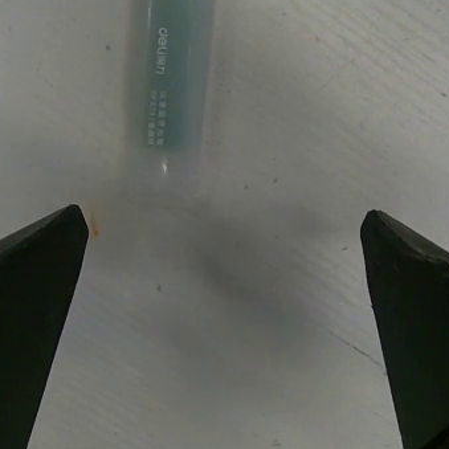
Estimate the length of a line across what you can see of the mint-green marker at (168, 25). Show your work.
True span ≈ 2.1 cm
Opposite edges: (142, 25), (211, 27)
Span in the image = √((211 − 142)² + (27 − 25)²) = 69 px
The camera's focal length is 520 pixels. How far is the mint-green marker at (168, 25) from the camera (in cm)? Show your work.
Distance = focal length × true span ÷ span in the image = 520 × 2.1 ÷ 69 = 15.8 cm
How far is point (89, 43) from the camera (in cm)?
16.9
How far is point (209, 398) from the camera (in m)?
0.198
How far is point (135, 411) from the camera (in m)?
0.201
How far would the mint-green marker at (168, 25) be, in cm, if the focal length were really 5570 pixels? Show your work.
Distance = focal length × true span ÷ span in the image = 5570 × 2.1 ÷ 69 = 169.5 cm
